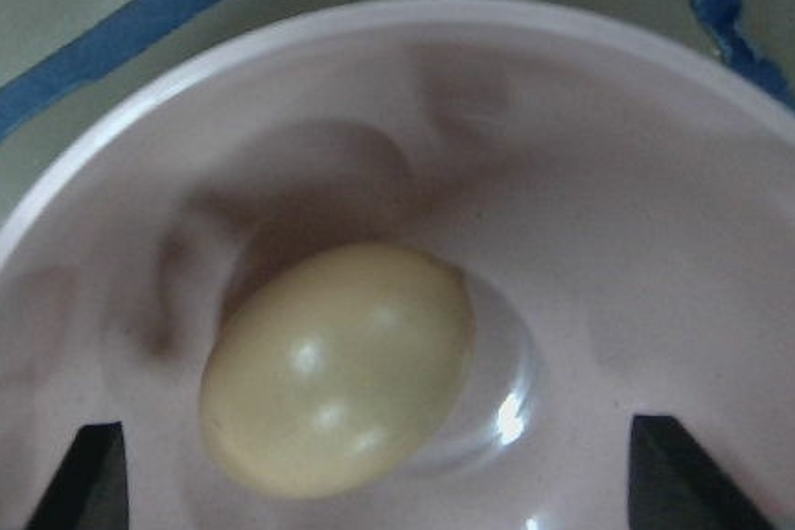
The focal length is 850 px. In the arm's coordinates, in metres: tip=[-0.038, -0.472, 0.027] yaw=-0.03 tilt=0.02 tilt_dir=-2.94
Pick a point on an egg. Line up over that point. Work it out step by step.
Egg: pixel (334, 374)
Where the gripper would land: (371, 445)
Error right in the picture ≈ -0.007 m
Error up in the picture ≈ 0.016 m
Picture right, in the arm's axes = (cos(yaw), sin(yaw)) = (cos(-0.03), sin(-0.03)) = (1.000, -0.030)
Picture up, in the arm's axes = (-sin(yaw), cos(yaw)) = (0.030, 1.000)
Move = error right × picture right + error up × picture up = -0.007 × (1.000, -0.030) + 0.016 × (0.030, 1.000) = (-0.007, 0.016) m
Goal = tip + move = (-0.038, -0.472) + (-0.007, 0.016) = (-0.045, -0.456) m
Distance to move = √((-0.007)² + 0.016²) = 0.017 m
Lined up before moving (within 0.02 m)? 0.017 < 0.02, so yes
